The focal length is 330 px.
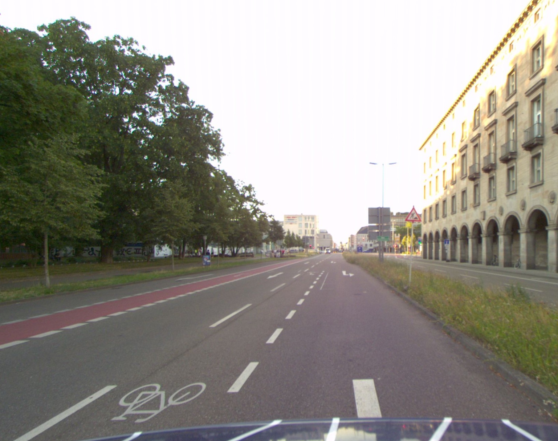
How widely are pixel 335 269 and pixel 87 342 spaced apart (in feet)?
68.1

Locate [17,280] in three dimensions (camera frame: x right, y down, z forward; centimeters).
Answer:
(-1332, 328, 1972)

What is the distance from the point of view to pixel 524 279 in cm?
1698

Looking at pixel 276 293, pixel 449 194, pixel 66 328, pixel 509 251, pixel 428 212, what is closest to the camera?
pixel 66 328

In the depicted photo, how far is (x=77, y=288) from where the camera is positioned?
54.2 ft

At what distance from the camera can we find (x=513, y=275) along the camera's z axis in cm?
1947

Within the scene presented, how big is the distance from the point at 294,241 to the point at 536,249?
5697 cm

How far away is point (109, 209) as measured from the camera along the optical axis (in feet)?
89.6

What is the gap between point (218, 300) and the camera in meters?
11.8

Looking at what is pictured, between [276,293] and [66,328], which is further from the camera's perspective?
[276,293]

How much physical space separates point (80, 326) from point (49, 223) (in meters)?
8.51

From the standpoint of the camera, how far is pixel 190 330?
7.45 meters

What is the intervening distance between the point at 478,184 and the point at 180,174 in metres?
29.4

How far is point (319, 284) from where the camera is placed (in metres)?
15.5

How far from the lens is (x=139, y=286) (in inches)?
714

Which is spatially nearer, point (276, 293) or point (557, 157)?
point (276, 293)

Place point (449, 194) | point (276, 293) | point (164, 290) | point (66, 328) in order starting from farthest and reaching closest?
point (449, 194) > point (164, 290) > point (276, 293) > point (66, 328)

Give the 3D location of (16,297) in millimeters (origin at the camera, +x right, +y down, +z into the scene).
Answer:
(-9529, 2976, 13984)

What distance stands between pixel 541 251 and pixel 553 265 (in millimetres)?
7961

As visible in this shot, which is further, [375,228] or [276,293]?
[375,228]

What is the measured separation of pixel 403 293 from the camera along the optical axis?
1000cm

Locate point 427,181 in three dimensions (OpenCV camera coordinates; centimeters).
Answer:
(2537, -668, 5355)

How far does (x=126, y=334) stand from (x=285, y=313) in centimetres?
361
